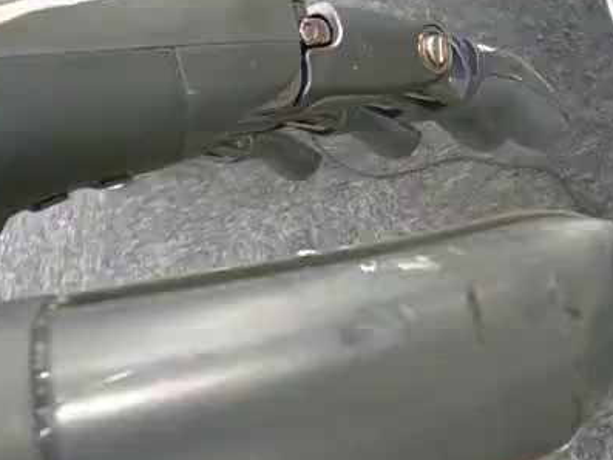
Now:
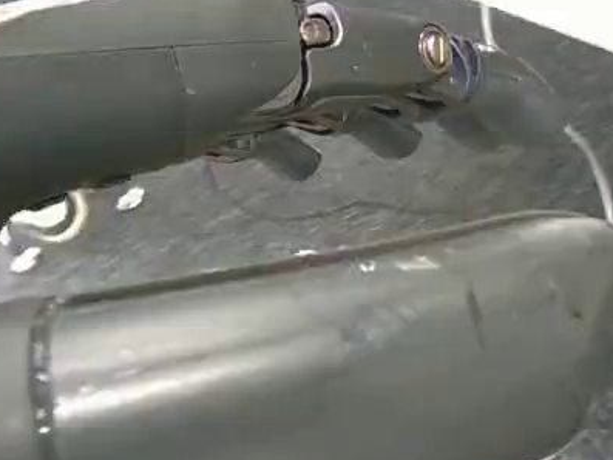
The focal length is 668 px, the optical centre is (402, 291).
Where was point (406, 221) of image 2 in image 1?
[495, 171]
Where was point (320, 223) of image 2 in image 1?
[405, 165]
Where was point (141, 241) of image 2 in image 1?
[227, 168]
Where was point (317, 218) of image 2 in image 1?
[403, 160]
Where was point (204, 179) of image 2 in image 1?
hidden
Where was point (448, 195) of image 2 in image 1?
[541, 147]
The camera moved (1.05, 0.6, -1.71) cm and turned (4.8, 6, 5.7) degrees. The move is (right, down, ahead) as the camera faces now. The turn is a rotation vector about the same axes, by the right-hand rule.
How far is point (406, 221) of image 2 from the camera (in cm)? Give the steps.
Same point in image 1: (495, 171)
Lens distortion: small
Without the rotation = (495, 171) rotated by (-4.8, -6, -5.7) degrees = (415, 224)
Disparity in x = 415 - 406 = 9 px, too small to triangulate
Depth by eye ≈ 92.6 cm
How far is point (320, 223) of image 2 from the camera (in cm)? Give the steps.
Same point in image 1: (405, 165)
Lens distortion: small
Without the rotation = (405, 165) rotated by (-4.8, -6, -5.7) degrees = (326, 225)
Disparity in x = 326 - 320 = 6 px, too small to triangulate
Depth by eye ≈ 96.0 cm
